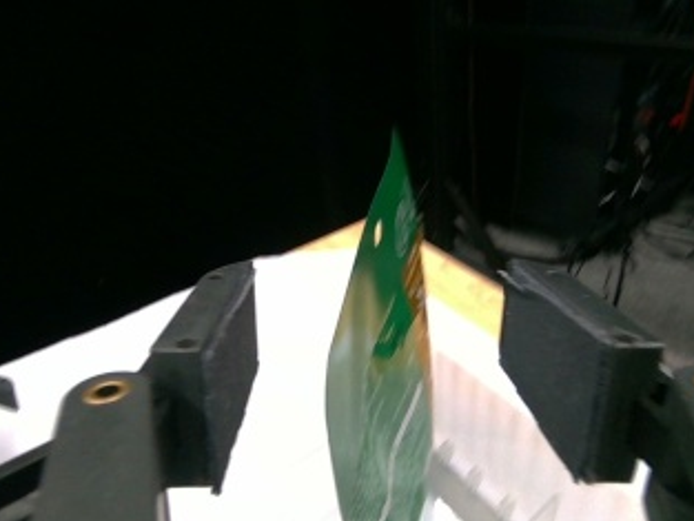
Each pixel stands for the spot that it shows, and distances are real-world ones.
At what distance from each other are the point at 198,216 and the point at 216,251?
122 millimetres

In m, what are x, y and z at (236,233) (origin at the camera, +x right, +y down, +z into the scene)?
(-0.313, -0.075, 1.354)

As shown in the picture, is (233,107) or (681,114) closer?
(233,107)

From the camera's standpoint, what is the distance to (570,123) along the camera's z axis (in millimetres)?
1521

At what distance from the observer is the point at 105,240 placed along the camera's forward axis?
1.15 m

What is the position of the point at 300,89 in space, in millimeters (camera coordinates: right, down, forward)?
(-124, -454, 1278)

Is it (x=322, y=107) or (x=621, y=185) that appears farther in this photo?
(x=621, y=185)

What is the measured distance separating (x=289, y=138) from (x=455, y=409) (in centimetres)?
113.1

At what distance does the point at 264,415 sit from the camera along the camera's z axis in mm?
386

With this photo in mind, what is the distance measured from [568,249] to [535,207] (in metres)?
0.19

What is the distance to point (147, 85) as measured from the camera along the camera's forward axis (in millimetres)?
1056

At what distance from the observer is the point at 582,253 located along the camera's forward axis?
166.7 cm

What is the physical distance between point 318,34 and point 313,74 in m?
0.10

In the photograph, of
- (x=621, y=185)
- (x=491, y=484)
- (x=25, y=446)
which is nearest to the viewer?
(x=491, y=484)

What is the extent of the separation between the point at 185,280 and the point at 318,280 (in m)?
0.90

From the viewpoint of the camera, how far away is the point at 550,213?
171.6cm

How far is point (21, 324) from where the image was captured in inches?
43.91

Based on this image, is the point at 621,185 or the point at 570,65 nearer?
the point at 570,65

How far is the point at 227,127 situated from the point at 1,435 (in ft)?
3.10

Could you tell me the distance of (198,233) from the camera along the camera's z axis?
1287 mm

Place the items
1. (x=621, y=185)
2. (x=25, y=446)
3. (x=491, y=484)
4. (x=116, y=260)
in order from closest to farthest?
(x=491, y=484), (x=25, y=446), (x=116, y=260), (x=621, y=185)

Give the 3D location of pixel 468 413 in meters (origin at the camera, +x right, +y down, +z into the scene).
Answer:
(0.072, 0.091, 0.287)

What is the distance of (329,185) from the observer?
4.828 ft
